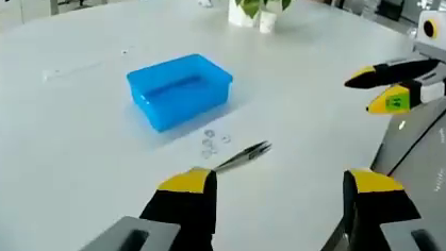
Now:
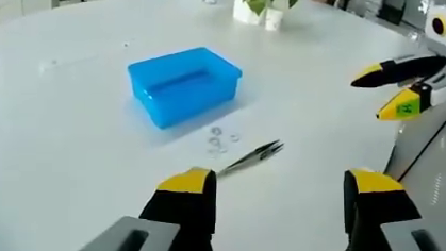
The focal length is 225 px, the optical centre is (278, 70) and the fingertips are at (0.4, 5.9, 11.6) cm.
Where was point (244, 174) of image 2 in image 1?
[234, 173]
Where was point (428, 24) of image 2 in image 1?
[420, 27]
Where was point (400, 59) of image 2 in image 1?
[393, 62]
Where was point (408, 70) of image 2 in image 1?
[400, 73]
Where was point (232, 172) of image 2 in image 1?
[222, 171]
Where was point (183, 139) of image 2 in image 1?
[180, 141]
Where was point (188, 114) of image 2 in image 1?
[184, 117]
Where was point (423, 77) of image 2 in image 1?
[414, 77]
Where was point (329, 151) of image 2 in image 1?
[321, 150]
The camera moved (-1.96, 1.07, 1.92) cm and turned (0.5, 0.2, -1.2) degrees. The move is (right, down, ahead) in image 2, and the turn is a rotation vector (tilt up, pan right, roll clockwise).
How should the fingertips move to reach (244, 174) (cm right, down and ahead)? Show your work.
Same point in image 1: (234, 173)
Lens distortion: too large to triangulate
Depth by eye ≈ 25.8 cm
Right of the camera ≈ -4.2 cm
Down from the camera ≈ 13.0 cm
From the fingertips = (right, down, depth) - fingertips = (-4.2, 13.0, 25.8) - (0.4, 5.9, 11.6) = (-4.6, 7.1, 14.2) cm
Between the fingers? no
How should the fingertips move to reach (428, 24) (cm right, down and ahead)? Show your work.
Same point in image 1: (420, 27)
Lens distortion: too large to triangulate
Depth by eye ≈ 24.7 cm
Right of the camera ≈ 20.0 cm
Down from the camera ≈ -6.1 cm
From the fingertips = (right, down, depth) - fingertips = (20.0, -6.1, 24.7) - (0.4, 5.9, 11.6) = (19.6, -12.0, 13.1) cm
Between the fingers? no
